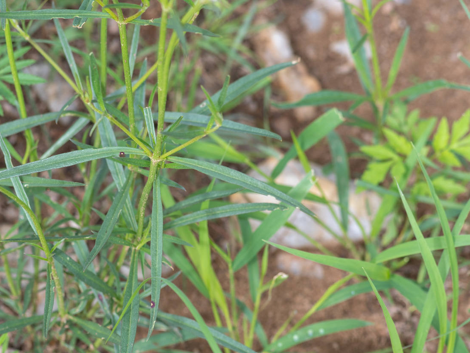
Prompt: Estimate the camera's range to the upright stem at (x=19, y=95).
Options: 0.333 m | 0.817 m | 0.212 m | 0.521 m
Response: 0.333 m

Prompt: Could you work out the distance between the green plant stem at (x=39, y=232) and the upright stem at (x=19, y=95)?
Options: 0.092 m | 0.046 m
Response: 0.092 m

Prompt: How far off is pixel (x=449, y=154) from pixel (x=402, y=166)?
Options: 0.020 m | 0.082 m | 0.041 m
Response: 0.041 m

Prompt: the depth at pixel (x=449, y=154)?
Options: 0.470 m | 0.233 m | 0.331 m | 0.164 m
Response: 0.470 m

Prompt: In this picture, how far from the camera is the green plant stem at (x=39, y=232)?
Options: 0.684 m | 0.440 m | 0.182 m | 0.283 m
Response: 0.283 m

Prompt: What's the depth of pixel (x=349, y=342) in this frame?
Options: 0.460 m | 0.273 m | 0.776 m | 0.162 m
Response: 0.460 m

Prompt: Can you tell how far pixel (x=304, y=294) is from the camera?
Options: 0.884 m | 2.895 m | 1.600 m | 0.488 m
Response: 0.488 m

